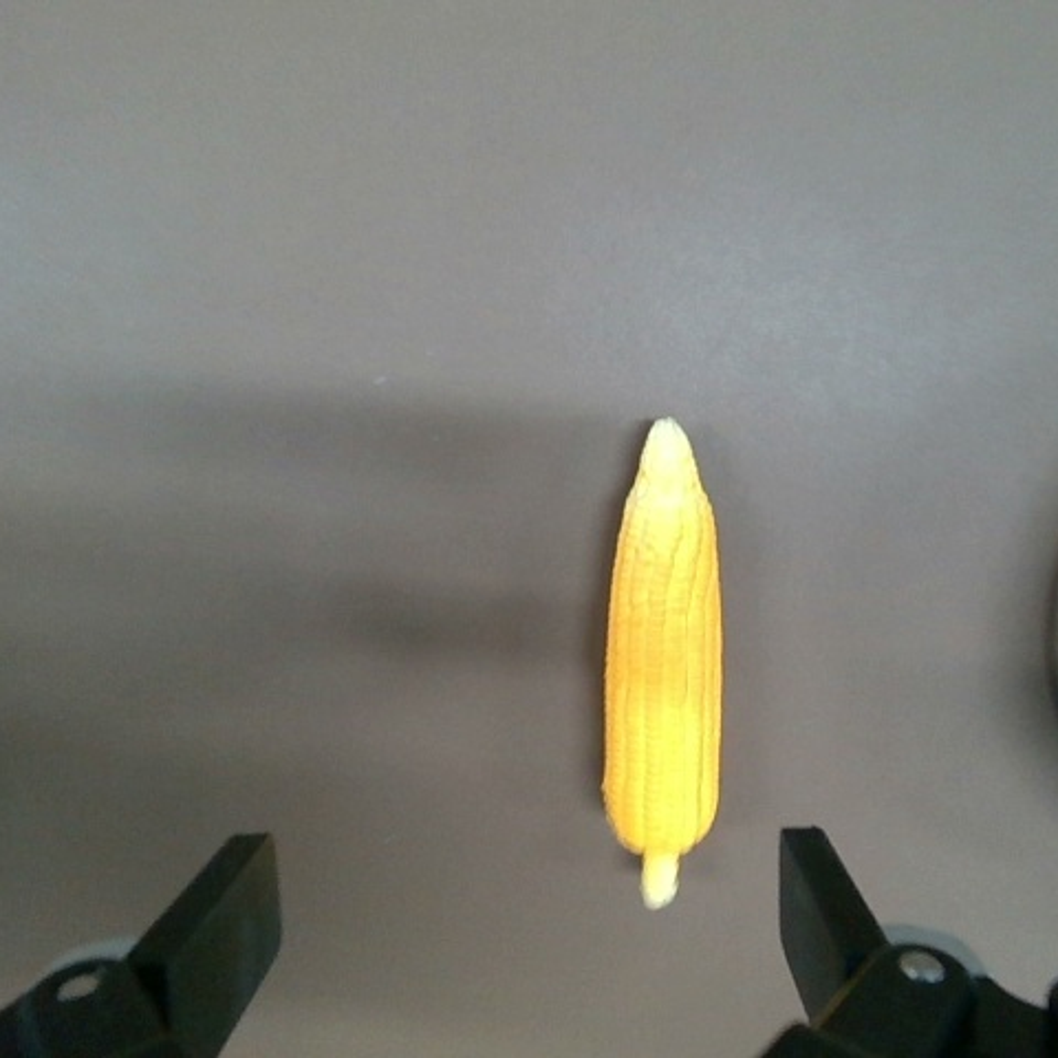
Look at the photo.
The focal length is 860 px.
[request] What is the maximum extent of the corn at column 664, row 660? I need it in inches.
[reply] 8.0 in
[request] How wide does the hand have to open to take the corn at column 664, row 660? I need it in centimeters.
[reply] 4.6 cm
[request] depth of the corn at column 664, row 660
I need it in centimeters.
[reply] 32.5 cm
